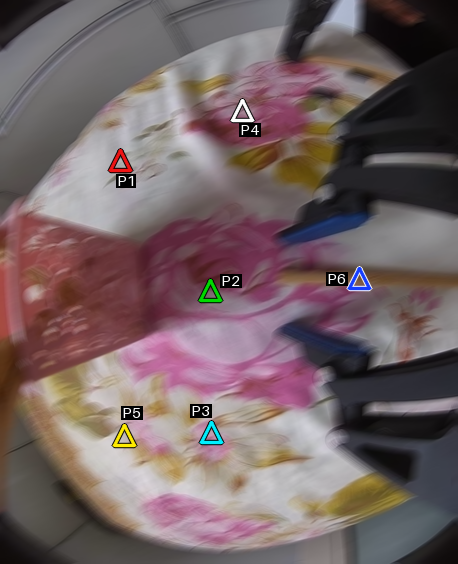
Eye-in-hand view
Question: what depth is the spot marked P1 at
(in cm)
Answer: 15.6

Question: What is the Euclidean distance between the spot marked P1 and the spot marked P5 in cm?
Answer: 25.6

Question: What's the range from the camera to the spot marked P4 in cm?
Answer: 13.0

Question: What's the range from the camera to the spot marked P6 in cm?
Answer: 11.3

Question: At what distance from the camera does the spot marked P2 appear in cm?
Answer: 13.5

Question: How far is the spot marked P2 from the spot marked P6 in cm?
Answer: 9.2

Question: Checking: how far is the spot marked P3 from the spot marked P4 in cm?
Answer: 24.7

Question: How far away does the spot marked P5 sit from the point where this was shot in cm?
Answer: 15.1

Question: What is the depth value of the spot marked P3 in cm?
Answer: 13.4

